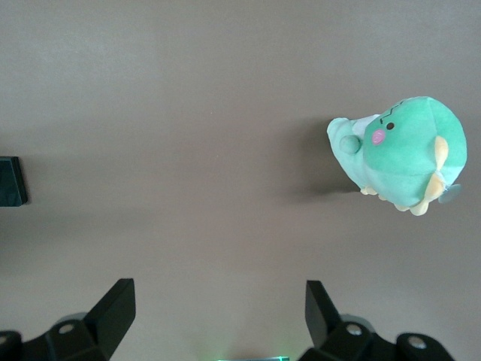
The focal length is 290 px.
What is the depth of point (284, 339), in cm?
60.4
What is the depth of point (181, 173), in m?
0.486
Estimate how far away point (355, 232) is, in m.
0.525
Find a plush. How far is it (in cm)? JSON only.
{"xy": [403, 154], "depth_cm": 30.7}
